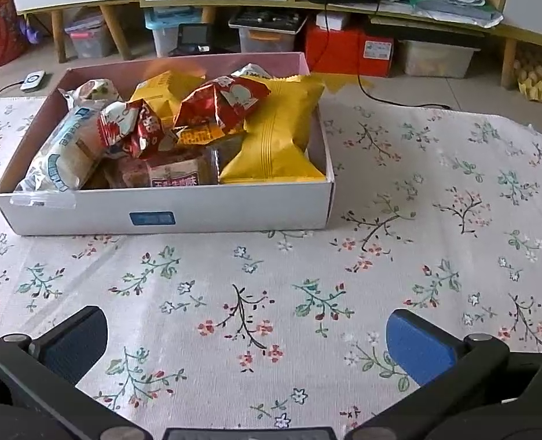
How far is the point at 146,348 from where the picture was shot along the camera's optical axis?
0.25 meters

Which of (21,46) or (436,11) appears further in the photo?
(21,46)

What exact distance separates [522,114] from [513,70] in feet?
0.47

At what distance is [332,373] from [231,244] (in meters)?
0.12

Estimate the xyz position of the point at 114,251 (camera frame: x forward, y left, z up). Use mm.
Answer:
(299, 113, -23)

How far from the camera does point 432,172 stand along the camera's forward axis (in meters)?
0.36

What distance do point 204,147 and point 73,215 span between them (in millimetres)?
107

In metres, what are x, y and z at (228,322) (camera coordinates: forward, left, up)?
(0.261, 0.026, -0.063)

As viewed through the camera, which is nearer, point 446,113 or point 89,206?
point 89,206

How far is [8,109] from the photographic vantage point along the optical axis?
424mm

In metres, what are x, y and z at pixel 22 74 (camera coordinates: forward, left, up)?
(1.086, 0.746, 0.435)

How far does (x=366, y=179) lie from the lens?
35.3 centimetres

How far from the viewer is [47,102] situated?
1.162 ft

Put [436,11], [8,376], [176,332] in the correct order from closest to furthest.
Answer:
[8,376]
[176,332]
[436,11]

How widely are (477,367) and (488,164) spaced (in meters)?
0.35

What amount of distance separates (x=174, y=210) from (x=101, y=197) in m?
0.05

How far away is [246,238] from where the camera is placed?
0.31 meters

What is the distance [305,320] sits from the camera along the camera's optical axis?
0.26m

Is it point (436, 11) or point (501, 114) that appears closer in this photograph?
point (436, 11)

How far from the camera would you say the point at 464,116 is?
1.398 ft

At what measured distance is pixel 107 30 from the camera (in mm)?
1076

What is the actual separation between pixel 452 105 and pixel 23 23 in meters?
1.29

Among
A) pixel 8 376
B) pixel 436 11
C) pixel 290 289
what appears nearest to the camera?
pixel 8 376
